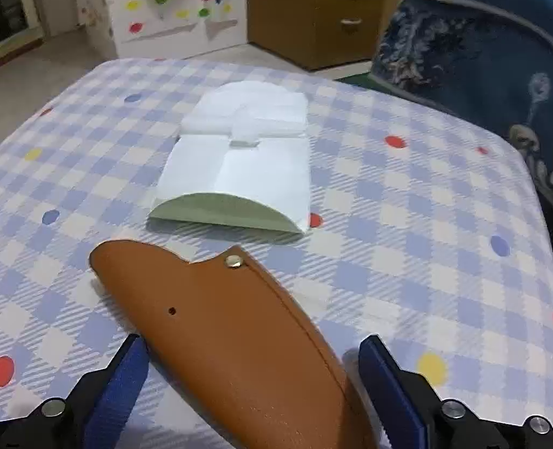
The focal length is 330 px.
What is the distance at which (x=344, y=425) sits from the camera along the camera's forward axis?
95mm

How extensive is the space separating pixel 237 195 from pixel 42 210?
0.398 ft

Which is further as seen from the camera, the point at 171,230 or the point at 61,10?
the point at 61,10

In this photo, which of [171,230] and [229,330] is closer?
[229,330]

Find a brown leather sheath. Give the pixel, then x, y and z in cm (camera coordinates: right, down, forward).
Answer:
[250,364], at (-0.8, 4.6, 10.3)

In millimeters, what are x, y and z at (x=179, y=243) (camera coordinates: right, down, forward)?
(-44, 8, 148)

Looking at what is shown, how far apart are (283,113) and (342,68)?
49.53 inches

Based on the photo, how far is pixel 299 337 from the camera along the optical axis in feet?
0.373

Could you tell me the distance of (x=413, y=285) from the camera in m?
0.141

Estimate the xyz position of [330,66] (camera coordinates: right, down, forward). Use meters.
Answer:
(0.230, -0.663, 1.276)

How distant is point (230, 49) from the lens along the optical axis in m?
1.382

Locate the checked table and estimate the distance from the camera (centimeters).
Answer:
(439, 223), 16.7 centimeters

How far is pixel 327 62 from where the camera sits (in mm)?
1250

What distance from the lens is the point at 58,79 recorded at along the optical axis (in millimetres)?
1302

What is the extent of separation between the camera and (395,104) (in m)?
0.252

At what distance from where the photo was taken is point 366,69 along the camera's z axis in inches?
51.24

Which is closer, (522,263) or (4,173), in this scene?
(522,263)

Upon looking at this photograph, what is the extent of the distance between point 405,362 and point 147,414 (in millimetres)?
100

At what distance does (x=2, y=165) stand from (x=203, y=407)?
232mm
